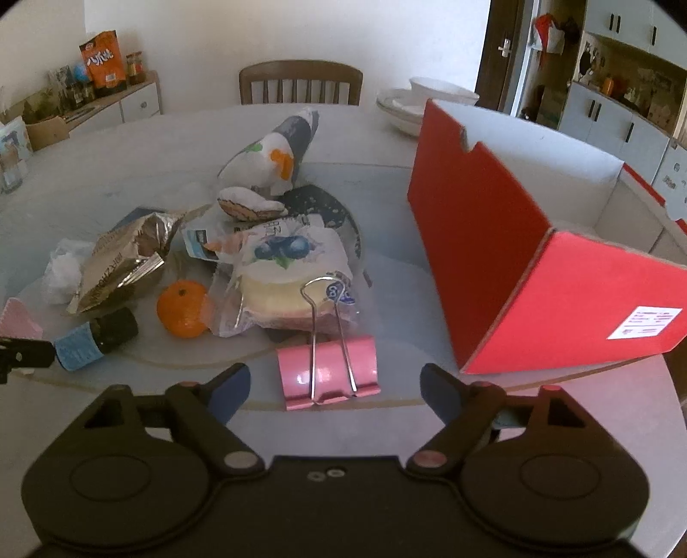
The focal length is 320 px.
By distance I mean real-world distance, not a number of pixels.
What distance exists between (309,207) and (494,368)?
0.688 ft

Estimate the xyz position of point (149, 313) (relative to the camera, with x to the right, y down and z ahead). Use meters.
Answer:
(-0.130, 0.013, 0.195)

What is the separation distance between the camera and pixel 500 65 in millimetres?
2057

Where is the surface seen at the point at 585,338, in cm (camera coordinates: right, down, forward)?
(15.0, 2.6, 14.8)

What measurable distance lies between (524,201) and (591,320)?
0.270ft

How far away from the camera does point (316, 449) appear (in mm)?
146

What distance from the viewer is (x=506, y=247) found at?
13.2cm

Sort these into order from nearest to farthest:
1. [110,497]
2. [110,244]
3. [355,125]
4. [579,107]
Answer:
[110,497], [110,244], [355,125], [579,107]

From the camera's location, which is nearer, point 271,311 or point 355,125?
point 271,311

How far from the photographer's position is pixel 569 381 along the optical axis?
0.574 feet

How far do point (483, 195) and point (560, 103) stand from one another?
2.637m

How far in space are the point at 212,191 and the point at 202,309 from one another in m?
0.186

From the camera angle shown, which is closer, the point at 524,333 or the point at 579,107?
the point at 524,333

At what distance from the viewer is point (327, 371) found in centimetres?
15.6

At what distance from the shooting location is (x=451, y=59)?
3.049ft

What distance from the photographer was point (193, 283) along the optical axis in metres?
0.182

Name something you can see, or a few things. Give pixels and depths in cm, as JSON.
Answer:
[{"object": "pink binder clip", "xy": [328, 371], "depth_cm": 15.7}, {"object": "sideboard", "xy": [108, 102], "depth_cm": 65.4}, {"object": "penguin plush", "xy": [270, 155], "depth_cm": 24.8}, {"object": "foil snack bag", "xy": [120, 261], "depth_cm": 17.2}, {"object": "blueberry cake packet", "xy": [292, 283], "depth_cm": 16.3}, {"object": "wooden chair", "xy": [300, 70], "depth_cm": 92.8}]

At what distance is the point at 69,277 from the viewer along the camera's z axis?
0.180 metres
